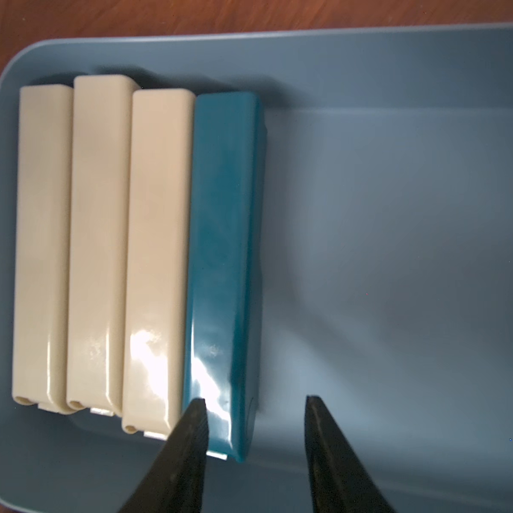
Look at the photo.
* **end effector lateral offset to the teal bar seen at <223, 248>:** left 1.6 centimeters
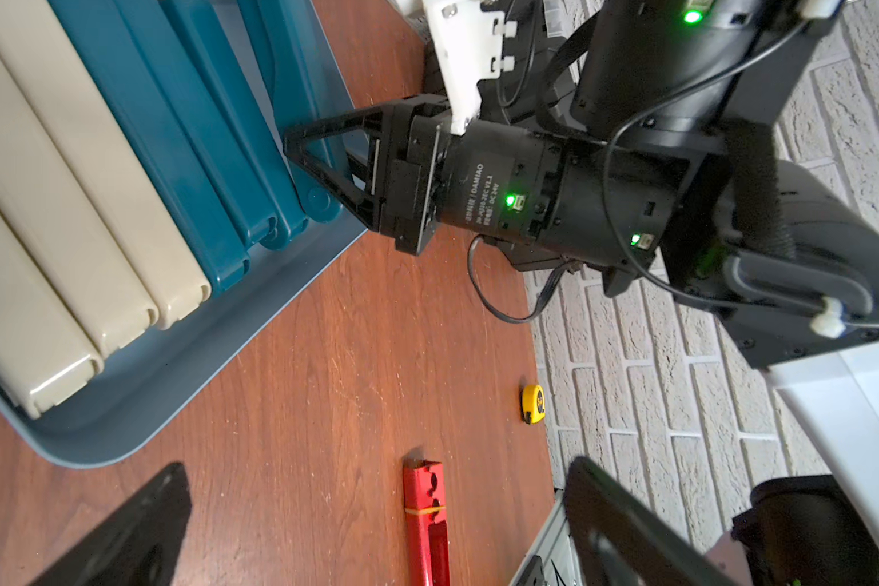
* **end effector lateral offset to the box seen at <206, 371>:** left 8.4 centimeters
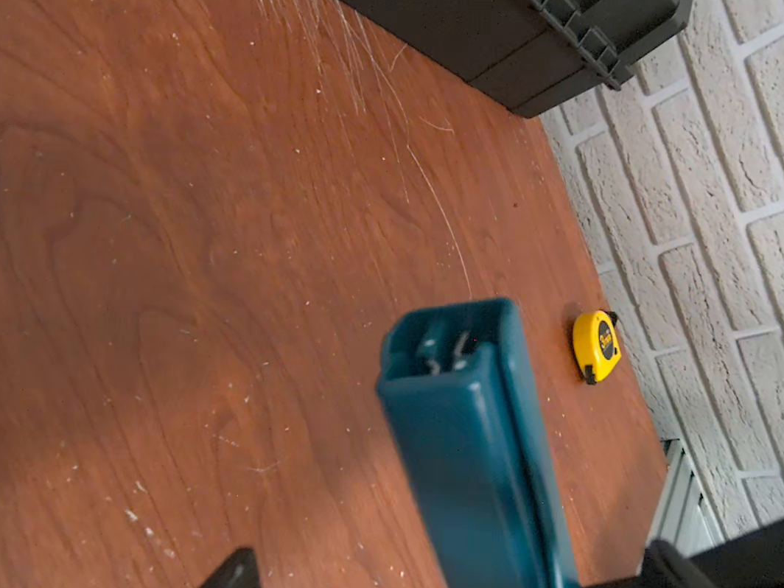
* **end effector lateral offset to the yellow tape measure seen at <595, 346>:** right 12.6 centimeters
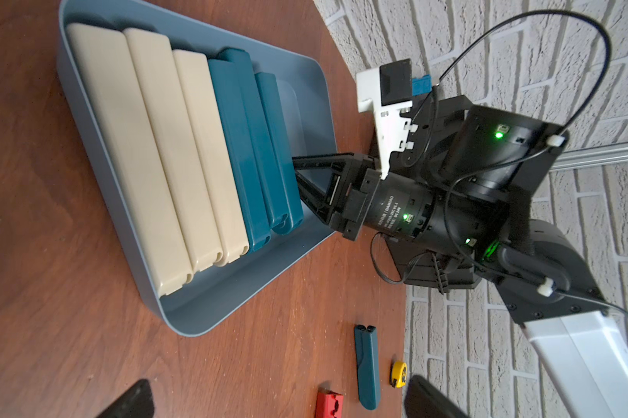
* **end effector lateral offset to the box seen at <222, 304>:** left 4.6 centimeters
